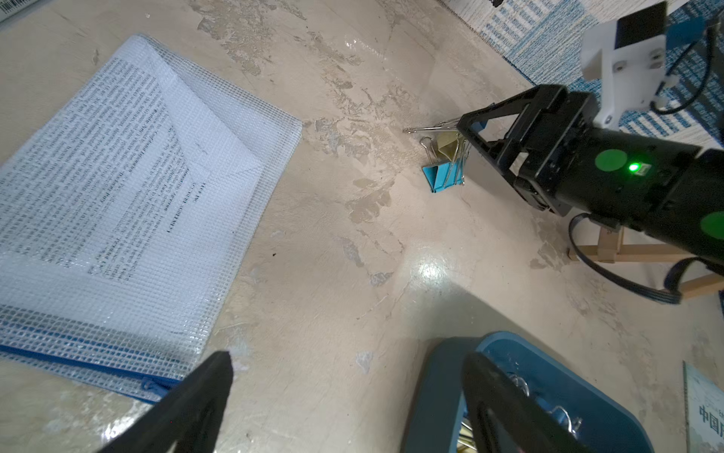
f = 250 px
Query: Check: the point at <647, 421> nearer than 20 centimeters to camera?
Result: no
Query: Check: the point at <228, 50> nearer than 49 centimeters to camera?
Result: yes
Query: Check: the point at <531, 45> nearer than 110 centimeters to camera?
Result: yes
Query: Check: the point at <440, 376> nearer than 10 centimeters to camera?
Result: no
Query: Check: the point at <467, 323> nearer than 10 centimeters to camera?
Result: no
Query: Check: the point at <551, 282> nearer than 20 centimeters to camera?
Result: no
